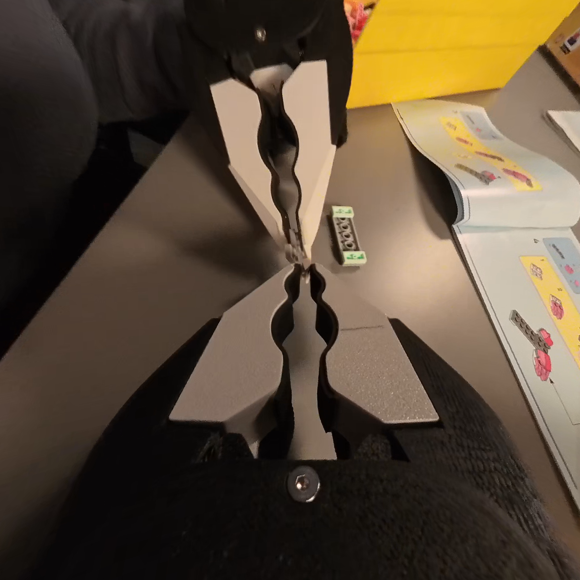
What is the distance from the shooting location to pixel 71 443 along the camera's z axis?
0.13 metres

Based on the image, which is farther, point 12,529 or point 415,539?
point 12,529

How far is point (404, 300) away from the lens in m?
0.19

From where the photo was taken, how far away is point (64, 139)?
0.759 feet

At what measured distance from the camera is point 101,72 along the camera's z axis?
0.777 ft

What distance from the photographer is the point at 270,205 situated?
0.16m

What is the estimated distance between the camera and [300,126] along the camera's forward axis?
0.495 feet

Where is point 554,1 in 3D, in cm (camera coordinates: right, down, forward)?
(26.1, -28.4, 25.8)

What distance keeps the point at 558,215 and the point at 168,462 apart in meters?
0.33

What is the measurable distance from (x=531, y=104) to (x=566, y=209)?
0.740 feet

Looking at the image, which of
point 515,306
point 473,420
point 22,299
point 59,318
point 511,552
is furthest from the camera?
point 22,299

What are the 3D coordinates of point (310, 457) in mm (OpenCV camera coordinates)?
(11, 83, 137)

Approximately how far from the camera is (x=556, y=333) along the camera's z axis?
19.0 cm

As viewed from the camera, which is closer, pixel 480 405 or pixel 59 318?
pixel 480 405

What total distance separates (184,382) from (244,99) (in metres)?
0.15

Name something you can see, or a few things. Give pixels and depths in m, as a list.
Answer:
- dark table (154, 283): 0.168 m
- yellow bin (458, 32): 0.246 m
- grey plate (292, 247): 0.155 m

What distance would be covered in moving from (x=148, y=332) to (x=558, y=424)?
9.77 inches

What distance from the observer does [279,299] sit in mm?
106
